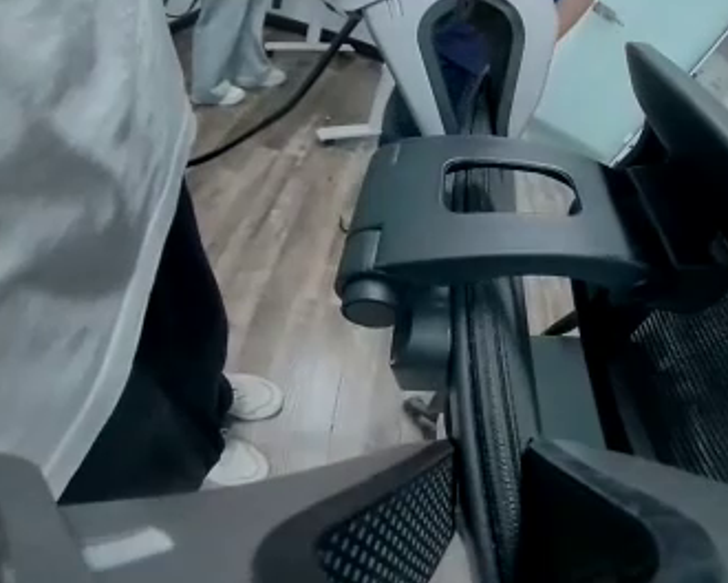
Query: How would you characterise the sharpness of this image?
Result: The image is somewhat soft, with fine detail appearing slightly blurred.
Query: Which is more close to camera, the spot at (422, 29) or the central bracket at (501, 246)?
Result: the central bracket at (501, 246)
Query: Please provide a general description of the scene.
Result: The photograph looks down on dark and light grey mechanical equipment in an indoor space with a wood-patterned floor. A person in a pale top stands close by on the left, and another person's lower legs and light-coloured shoes are visible in the background. A dark cable and white metal supports can also be seen towards the rear.
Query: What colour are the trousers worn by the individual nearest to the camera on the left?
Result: The trousers are black.
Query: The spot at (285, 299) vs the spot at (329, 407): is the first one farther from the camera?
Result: yes
